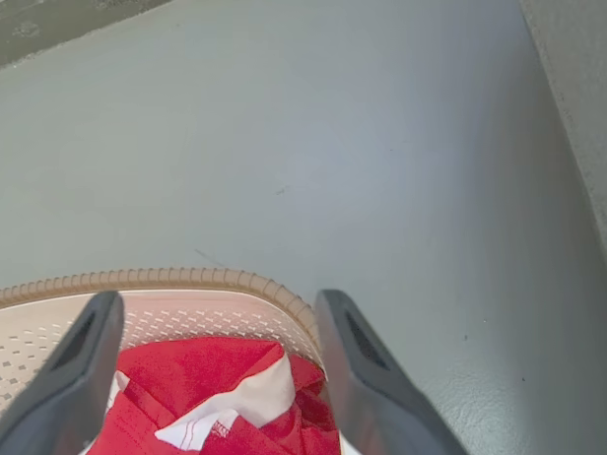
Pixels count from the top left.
The spot at 72,13 closer than the spot at 519,134?
Nope
How far from the camera would you say the spot at 48,11 is, in cm? Number only.
45.9
Which is at a greater distance from the camera, the spot at 200,409 or the spot at 356,367?
spot at 200,409
I want to know how far the spot at 221,342 is from the camera. Use cm. Number only.
28.6
Distance of the spot at 356,367 relative to the spot at 48,11, in cm? Number only.
51.8
